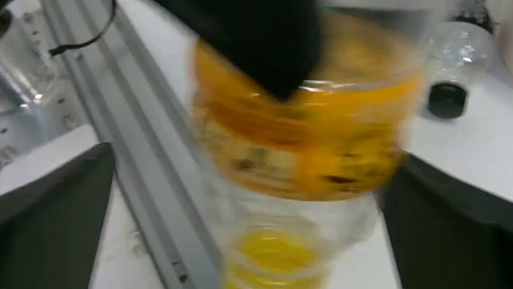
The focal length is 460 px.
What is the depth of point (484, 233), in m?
0.08
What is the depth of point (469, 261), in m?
0.09
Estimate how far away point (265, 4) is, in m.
0.08
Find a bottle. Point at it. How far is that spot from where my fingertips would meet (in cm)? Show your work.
Where the fingertips would meet: at (242, 155), depth ≈ 14.9 cm
Bottle: at (463, 44), depth ≈ 37.3 cm
Ahead = object depth - fingertip depth = 37.3 - 14.9 = 22.4 cm
Right of the fingertips ≈ 17.9 cm
Down from the fingertips ≈ -5.5 cm
Straight-line distance = √(ahead² + right² + down²) = √(22.4² + 17.9² + (-5.5)²) = 29.2 cm
